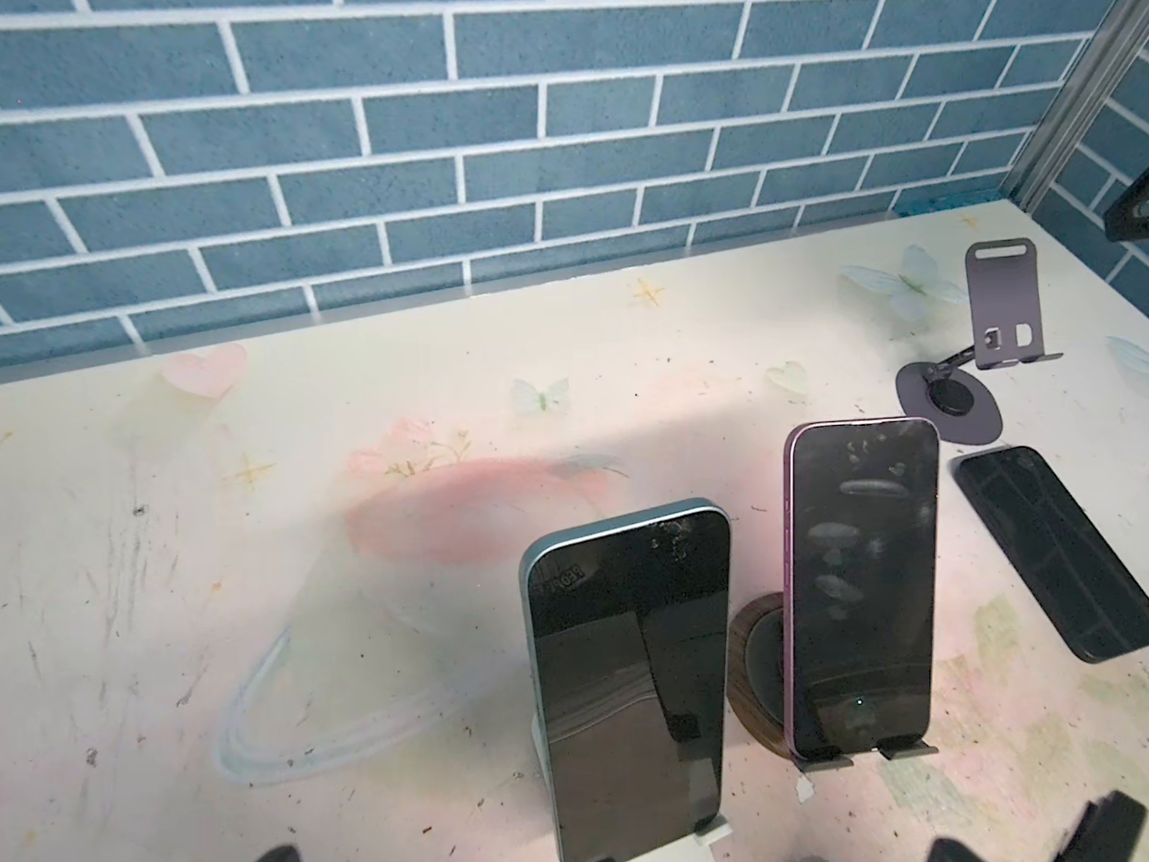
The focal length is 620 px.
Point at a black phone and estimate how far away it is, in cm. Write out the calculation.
Position in the image: (863, 467)
Edge pixels: (857, 751), (861, 420)
Span in the image = √((861 - 857)² + (751 - 420)²) = 331 px
Actual span ≈ 14.3 cm
Depth = focal length · actual span / span in the image = 620 · 14.3 / 331 = 26.8 cm
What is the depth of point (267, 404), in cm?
40.9
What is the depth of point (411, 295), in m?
0.50
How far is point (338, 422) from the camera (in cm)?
40.8
